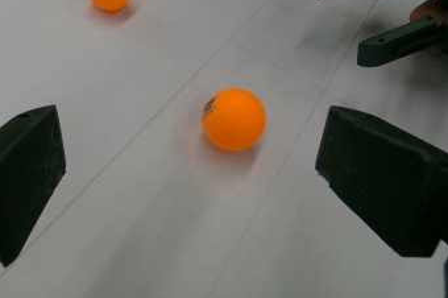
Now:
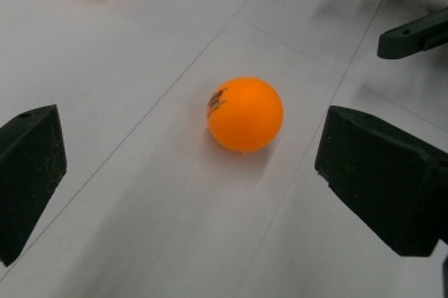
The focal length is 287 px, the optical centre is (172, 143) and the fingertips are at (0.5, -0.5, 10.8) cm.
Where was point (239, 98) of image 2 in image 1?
[228, 104]
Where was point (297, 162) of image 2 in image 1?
[280, 161]
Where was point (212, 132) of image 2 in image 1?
[207, 134]
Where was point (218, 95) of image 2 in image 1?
[210, 102]
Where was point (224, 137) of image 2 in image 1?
[217, 138]
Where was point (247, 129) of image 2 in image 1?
[234, 130]
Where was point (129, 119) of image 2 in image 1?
[135, 124]
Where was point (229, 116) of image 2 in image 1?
[220, 120]
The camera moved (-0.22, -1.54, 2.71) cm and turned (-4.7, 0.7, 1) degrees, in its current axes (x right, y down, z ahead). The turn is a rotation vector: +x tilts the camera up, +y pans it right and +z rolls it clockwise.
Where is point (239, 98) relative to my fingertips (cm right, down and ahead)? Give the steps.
Same point in image 1: (228, 104)
Lens distortion: small
With the camera's turn undone = (228, 104) rotated by (4.7, -0.7, -1) degrees = (224, 79)
Disparity in y = 79 - 98 = -19 px
Pixels from centre = 79 - 143 = -64 px
Depth = (focal length * move down - pixels from centre * move ahead) / disparity = (287 * (-1.54) - (-64) * 2.71) / (-19) = (-441.98 - (-173.44)) / (-19) = -268.54 / (-19) = 14.1 cm
Right of the camera = (x - centre x) * depth / focal length = (239 - 172) * 14.1 / 287 = 3.3 cm
Down from the camera = (y - centre y) * depth / focal length = (98 - 143) * 14.1 / 287 = -2.2 cm
From the fingertips = (right, down, depth) - fingertips = (3.3, -2.2, 14.1) - (0.5, -0.5, 10.8) = (2.8, -1.7, 3.3) cm
Between the fingers? no
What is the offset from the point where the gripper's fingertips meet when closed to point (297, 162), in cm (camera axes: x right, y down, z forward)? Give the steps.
Same point in image 1: (280, 161)
Lens distortion: small
With the camera's turn undone = (280, 161) rotated by (4.7, -0.7, -1) degrees = (276, 136)
Disparity in y = 136 - 162 = -26 px
Pixels from centre = 136 - 143 = -7 px
Depth = (focal length * move down - pixels from centre * move ahead) / disparity = (287 * (-1.54) - (-7) * 2.71) / (-26) = (-441.98 - (-18.97)) / (-26) = -423.01 / (-26) = 16.3 cm
Right of the camera = (x - centre x) * depth / focal length = (297 - 172) * 16.3 / 287 = 7.1 cm
Down from the camera = (y - centre y) * depth / focal length = (162 - 143) * 16.3 / 287 = 1.1 cm
From the fingertips = (right, down, depth) - fingertips = (7.1, 1.1, 16.3) - (0.5, -0.5, 10.8) = (6.6, 1.6, 5.5) cm
Between the fingers? no
